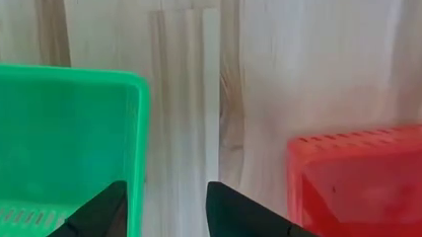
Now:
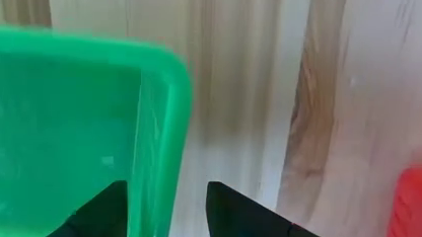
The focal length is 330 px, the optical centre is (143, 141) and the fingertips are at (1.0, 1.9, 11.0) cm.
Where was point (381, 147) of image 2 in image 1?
[274, 129]
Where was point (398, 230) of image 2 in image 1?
[293, 183]
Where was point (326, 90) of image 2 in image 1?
[237, 96]
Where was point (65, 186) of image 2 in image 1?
[78, 168]
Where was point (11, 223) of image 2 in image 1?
[42, 198]
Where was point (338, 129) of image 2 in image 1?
[247, 120]
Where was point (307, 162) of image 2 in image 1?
[232, 142]
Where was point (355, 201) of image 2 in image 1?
[266, 166]
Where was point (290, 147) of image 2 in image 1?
[221, 133]
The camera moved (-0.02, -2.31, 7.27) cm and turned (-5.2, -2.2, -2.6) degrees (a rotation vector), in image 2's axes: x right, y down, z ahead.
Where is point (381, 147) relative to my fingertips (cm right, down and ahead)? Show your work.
In image 1: (274, 129)
Lens distortion: small
With the camera's turn undone = (274, 129) rotated by (5.2, 2.2, 2.6) degrees = (291, 105)
Disparity in x = 291 - 381 = -90 px
Pixels from centre = 291 - 143 = 148 px
Depth = (focal length * move right - pixels from centre * move ahead) / disparity = (330 * (-0.02) - 148 * 7.27) / (-90) = (-6.6 - 1075.96) / (-90) = -1082.56 / (-90) = 12.0 cm
Right of the camera ≈ 8.8 cm
Down from the camera ≈ 0.2 cm
Offset = (right, down, depth) - fingertips = (8.8, 0.2, 12.0) - (1.0, 1.9, 11.0) = (7.8, -1.7, 1.0) cm
Between the fingers? no
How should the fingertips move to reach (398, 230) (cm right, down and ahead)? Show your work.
In image 1: (293, 183)
Lens distortion: small
With the camera's turn undone = (293, 183) rotated by (5.2, 2.2, 2.6) degrees = (306, 160)
Disparity in x = 306 - 398 = -92 px
Pixels from centre = 306 - 143 = 163 px
Depth = (focal length * move right - pixels from centre * move ahead) / disparity = (330 * (-0.02) - 163 * 7.27) / (-92) = (-6.6 - 1185.01) / (-92) = -1191.61 / (-92) = 13.0 cm
Right of the camera ≈ 10.2 cm
Down from the camera ≈ 3.6 cm
Offset = (right, down, depth) - fingertips = (10.2, 3.6, 13.0) - (1.0, 1.9, 11.0) = (9.2, 1.7, 2.0) cm
Between the fingers? no
